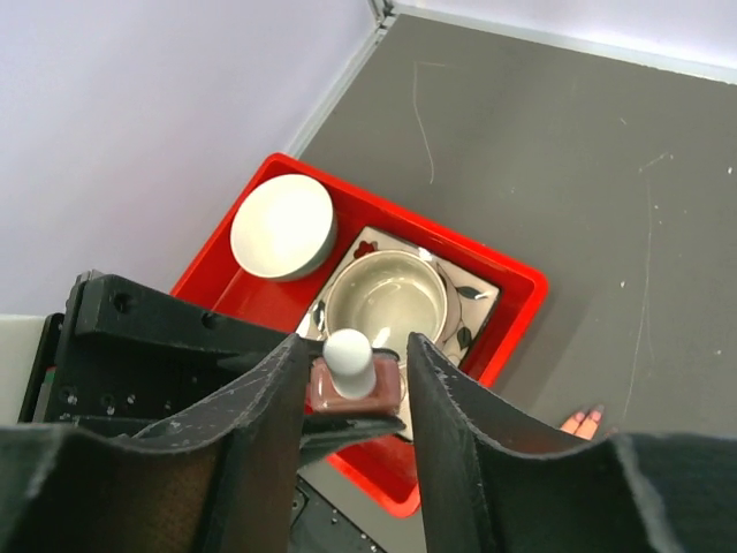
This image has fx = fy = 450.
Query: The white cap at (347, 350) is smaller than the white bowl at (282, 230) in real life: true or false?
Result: true
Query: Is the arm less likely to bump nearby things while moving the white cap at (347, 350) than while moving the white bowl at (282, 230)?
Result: yes
